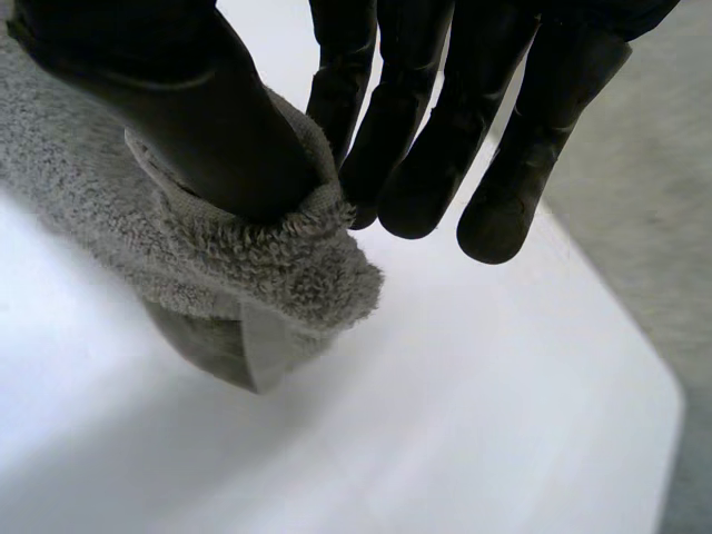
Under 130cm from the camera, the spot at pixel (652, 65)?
Yes.
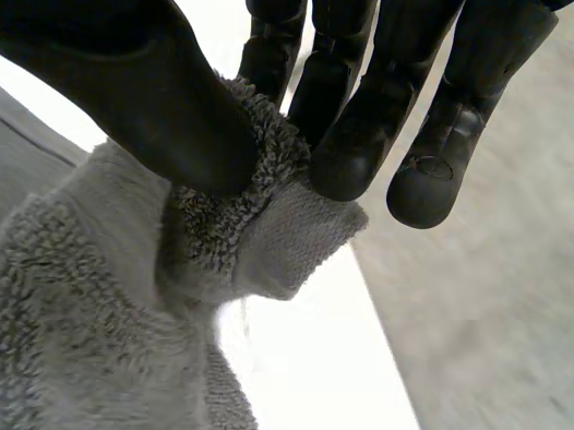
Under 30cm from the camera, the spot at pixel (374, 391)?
No.
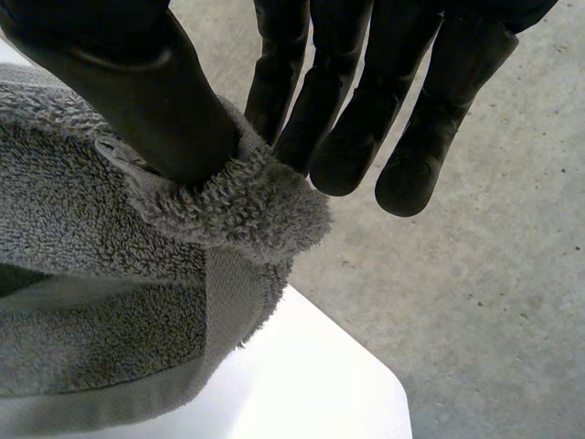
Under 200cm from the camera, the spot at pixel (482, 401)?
Yes.
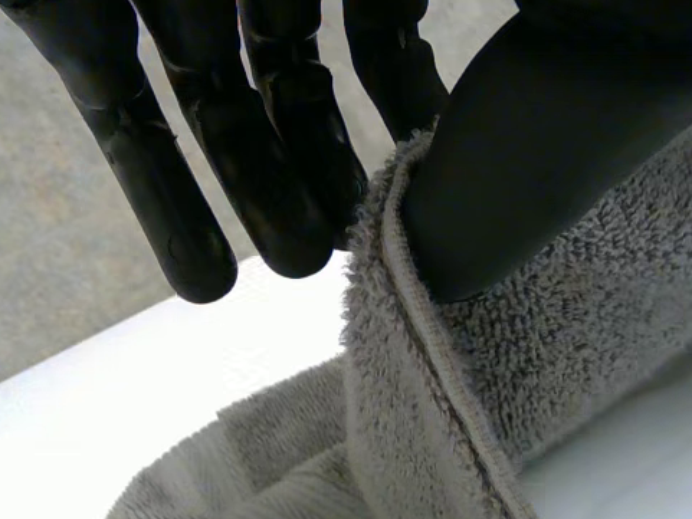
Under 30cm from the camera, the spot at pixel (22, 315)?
No.
